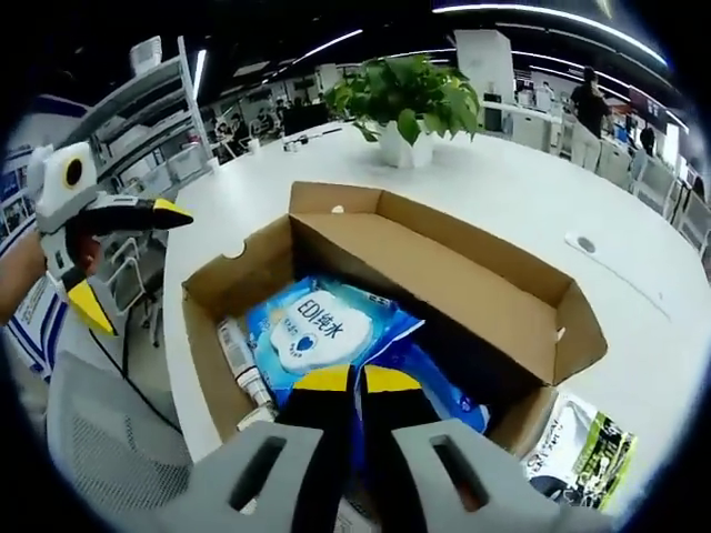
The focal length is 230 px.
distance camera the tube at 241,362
Roughly 189 mm
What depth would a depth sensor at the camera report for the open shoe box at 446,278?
Roughly 185 mm
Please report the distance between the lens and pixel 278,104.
Roughly 4983 mm
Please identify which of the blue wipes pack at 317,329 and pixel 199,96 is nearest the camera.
The blue wipes pack at 317,329
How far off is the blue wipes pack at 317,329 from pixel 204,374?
Roughly 97 mm
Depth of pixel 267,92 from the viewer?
Roughly 4769 mm
